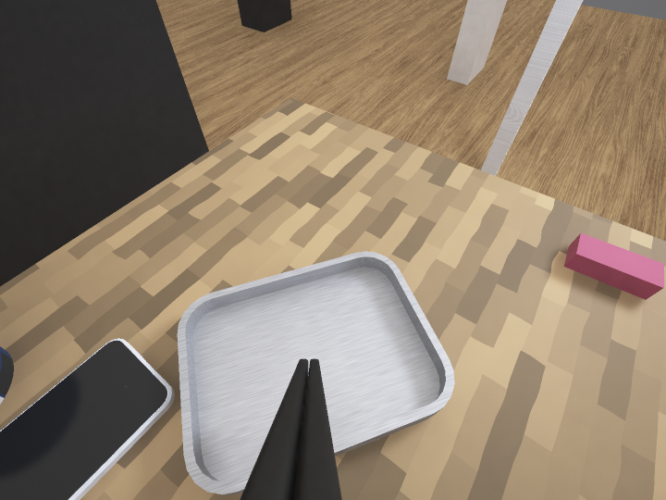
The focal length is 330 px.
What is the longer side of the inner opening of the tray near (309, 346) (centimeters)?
15.4
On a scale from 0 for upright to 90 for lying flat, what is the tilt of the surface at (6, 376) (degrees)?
6
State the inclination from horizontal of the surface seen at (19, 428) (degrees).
0
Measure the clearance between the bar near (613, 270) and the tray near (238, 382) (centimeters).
14.3
